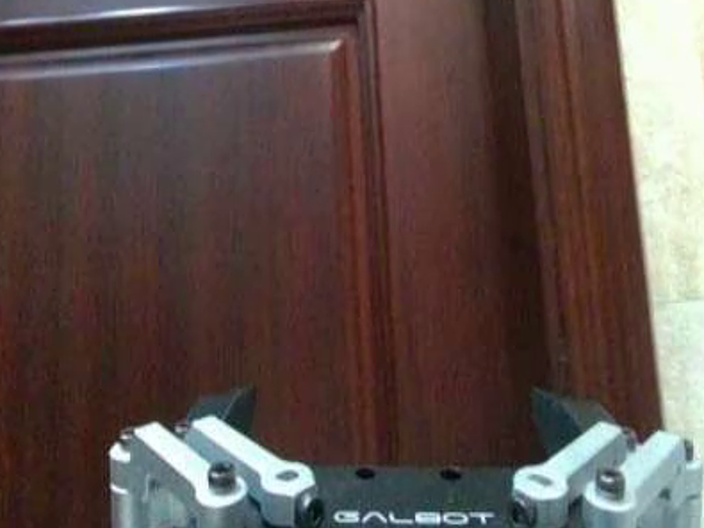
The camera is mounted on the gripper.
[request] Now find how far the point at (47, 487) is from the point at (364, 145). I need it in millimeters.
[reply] 376 mm.
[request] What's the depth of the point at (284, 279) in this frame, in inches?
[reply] 21.8 in.
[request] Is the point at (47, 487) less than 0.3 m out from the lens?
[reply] No.
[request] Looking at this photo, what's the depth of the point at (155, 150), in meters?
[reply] 0.567 m.
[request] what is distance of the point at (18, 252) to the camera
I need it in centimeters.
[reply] 55.9 cm.
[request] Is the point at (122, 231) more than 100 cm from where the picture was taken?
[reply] No.
